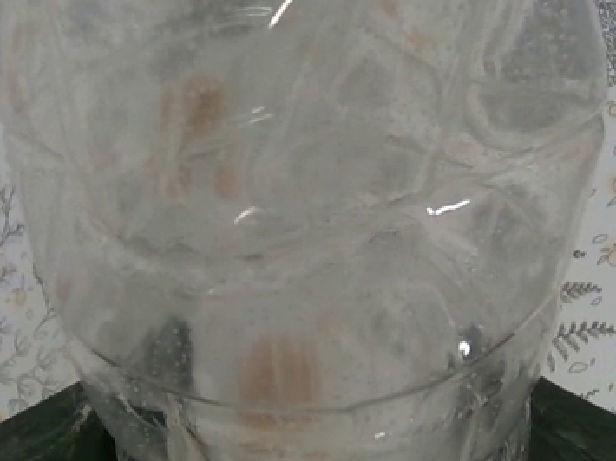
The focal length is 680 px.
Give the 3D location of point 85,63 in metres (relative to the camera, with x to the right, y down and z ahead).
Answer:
(-0.105, -0.079, 0.324)

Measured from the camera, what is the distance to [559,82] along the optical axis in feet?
1.068

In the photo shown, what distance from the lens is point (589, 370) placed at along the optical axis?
0.310m

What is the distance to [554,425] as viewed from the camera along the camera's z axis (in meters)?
0.089

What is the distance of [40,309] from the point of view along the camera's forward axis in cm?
44.4

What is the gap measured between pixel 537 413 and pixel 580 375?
0.240 meters

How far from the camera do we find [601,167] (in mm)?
319

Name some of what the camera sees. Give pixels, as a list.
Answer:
- clear bottle (292, 182)

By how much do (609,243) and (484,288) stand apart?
0.202ft

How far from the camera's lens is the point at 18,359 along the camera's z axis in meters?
0.446

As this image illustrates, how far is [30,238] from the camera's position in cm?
44.5

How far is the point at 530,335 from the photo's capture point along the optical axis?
12.59 inches

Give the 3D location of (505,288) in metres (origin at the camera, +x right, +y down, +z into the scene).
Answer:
(0.094, 0.028, 0.320)
